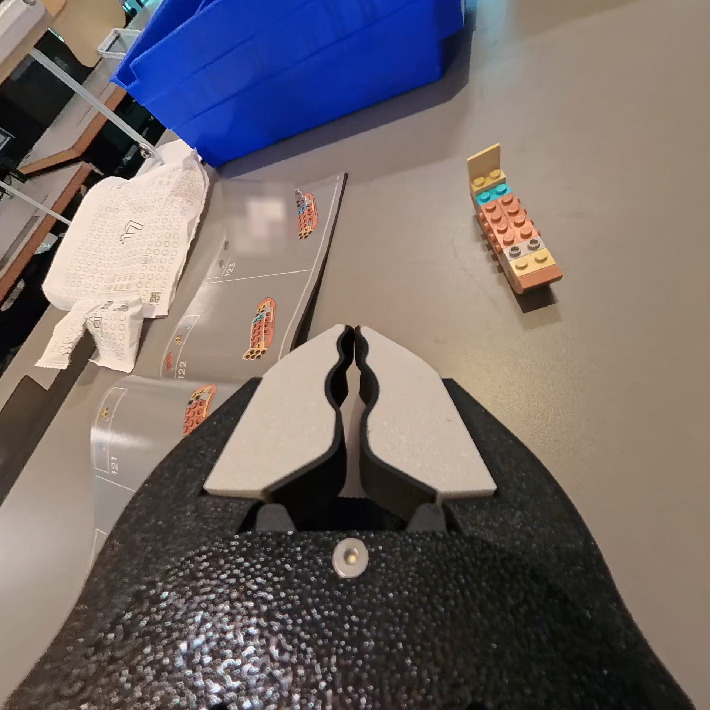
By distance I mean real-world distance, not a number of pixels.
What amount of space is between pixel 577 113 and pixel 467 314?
0.454ft

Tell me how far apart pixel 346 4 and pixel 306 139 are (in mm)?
101

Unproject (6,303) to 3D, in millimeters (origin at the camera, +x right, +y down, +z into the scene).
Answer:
(-1435, -214, 1227)

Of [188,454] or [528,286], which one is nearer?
[188,454]

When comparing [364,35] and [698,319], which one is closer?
[698,319]

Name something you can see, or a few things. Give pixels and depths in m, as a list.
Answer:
- desk (442, 345): 0.154 m
- brick boat (511, 226): 0.145 m

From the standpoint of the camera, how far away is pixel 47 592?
20.6 centimetres

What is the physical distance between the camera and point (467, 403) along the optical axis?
8.5 centimetres

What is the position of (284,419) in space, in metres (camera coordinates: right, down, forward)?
(-0.019, 0.017, 0.079)

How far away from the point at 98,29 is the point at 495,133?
79.64 inches

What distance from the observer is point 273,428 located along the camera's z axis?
7.6 centimetres

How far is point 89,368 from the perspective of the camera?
0.30 meters

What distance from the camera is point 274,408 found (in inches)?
3.26

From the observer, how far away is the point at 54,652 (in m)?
0.04

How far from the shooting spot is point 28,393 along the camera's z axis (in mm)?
334

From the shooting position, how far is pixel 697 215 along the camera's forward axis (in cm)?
12.8

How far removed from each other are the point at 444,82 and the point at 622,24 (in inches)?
4.20

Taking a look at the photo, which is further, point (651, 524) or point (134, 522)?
point (651, 524)
